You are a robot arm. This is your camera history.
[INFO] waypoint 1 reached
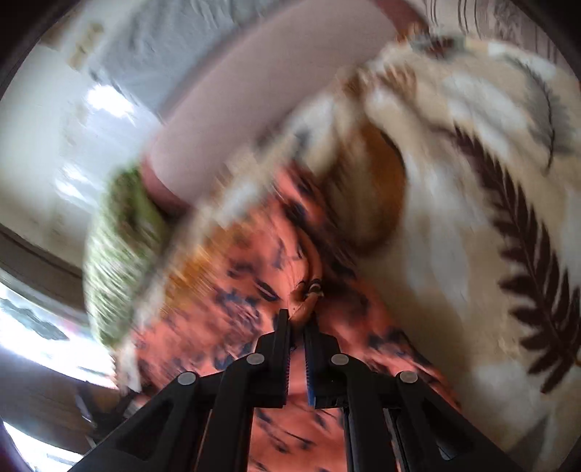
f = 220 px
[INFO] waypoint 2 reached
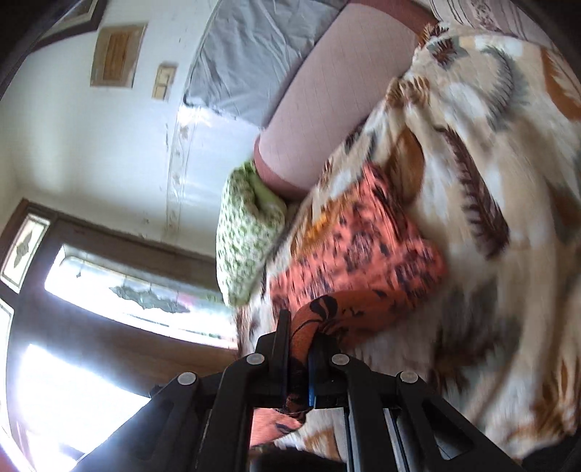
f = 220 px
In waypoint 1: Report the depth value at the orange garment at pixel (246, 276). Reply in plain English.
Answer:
I'd say 21.4cm.
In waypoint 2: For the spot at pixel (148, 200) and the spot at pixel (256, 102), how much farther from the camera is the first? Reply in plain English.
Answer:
by 52.3cm
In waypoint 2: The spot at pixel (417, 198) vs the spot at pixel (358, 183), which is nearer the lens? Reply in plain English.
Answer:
It looks like the spot at pixel (417, 198) is nearer.
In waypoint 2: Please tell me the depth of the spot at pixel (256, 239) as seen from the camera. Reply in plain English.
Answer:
Roughly 73.7cm.
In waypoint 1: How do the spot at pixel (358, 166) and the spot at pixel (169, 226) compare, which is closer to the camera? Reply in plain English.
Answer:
the spot at pixel (358, 166)
